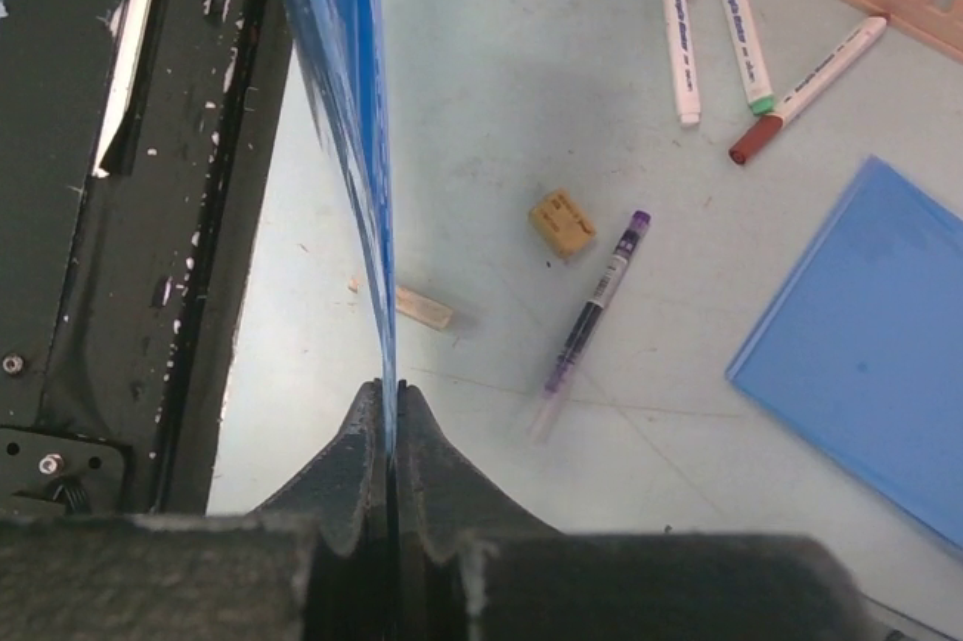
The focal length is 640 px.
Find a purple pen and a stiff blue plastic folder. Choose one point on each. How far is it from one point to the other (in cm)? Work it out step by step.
Purple pen: pixel (590, 315), depth ≈ 34.3 cm
Stiff blue plastic folder: pixel (878, 359), depth ≈ 36.1 cm
Offset across the image ≈ 17.4 cm
Depth offset = 36.1 - 34.3 = 1.8 cm
Distance = √(offset across the image² + depth offset²) = √(17.4² + 1.8²) = 17.5 cm
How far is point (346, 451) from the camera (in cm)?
10.3
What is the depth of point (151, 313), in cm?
32.7
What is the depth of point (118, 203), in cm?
32.7
